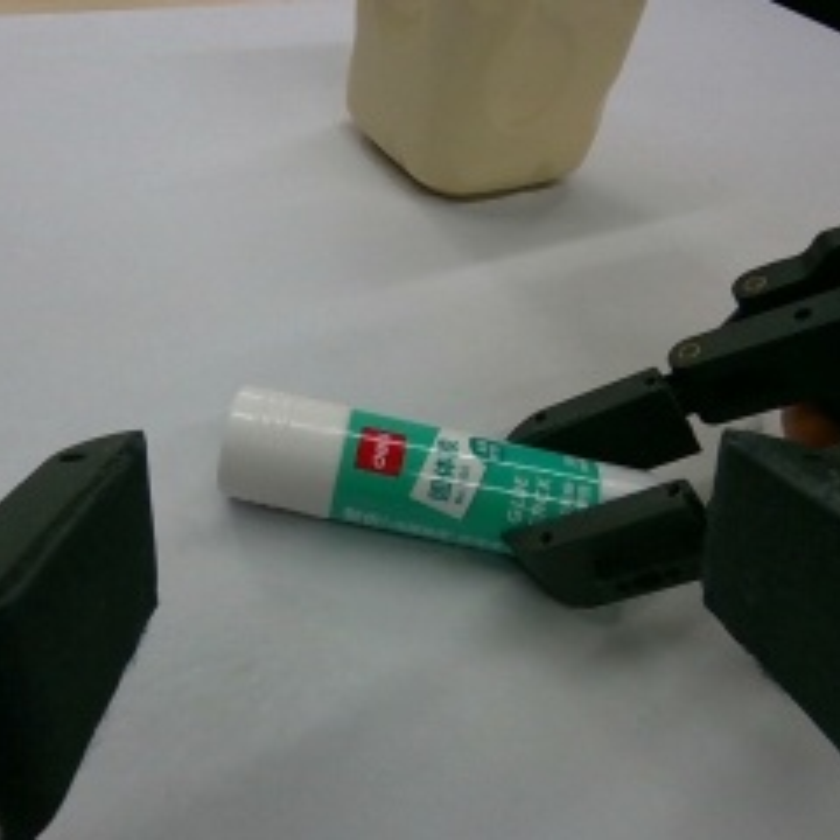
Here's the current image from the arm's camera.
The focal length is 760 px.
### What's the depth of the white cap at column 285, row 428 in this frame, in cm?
16.7 cm

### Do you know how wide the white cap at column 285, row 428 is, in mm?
25 mm

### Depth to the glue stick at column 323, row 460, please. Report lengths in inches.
6.5 in

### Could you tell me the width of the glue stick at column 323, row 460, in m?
0.024 m

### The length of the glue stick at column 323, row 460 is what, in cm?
7.7 cm

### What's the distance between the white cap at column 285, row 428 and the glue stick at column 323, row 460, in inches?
0.4 in

